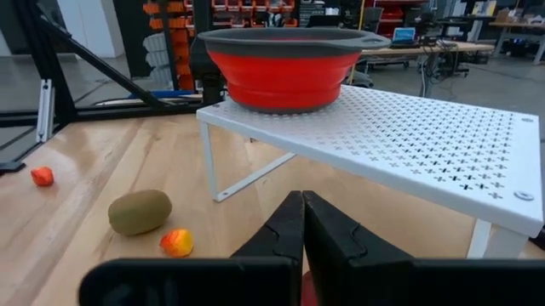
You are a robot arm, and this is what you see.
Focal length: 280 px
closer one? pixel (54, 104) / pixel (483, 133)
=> pixel (483, 133)
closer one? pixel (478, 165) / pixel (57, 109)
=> pixel (478, 165)
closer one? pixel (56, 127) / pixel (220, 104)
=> pixel (220, 104)
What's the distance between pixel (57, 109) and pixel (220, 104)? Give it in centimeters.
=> 54.9 cm
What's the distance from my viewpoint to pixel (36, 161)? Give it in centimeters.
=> 50.7 cm
